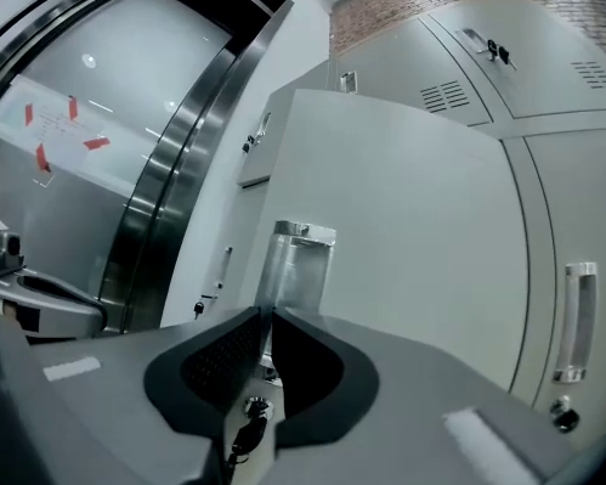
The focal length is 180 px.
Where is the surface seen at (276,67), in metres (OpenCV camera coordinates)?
(-0.097, -0.854, 0.654)

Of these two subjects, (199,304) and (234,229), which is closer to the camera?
(199,304)

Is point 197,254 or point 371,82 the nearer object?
point 371,82

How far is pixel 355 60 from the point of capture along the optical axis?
1.143 ft

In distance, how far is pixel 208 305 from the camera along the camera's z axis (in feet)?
1.421

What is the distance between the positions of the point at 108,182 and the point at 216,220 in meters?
0.422

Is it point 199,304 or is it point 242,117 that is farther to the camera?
point 242,117

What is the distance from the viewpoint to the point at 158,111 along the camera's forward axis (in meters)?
0.467

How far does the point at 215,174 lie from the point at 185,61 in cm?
70.6

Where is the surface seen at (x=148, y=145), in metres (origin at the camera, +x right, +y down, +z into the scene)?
(-0.562, -0.351, 0.466)

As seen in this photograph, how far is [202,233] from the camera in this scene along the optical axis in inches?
18.19

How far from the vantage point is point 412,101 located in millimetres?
237

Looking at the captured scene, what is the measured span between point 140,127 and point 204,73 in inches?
16.89

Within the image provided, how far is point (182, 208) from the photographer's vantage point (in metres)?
0.408

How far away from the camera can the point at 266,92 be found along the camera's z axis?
61.6 cm

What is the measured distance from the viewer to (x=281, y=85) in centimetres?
68.2

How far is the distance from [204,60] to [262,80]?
38.9 cm
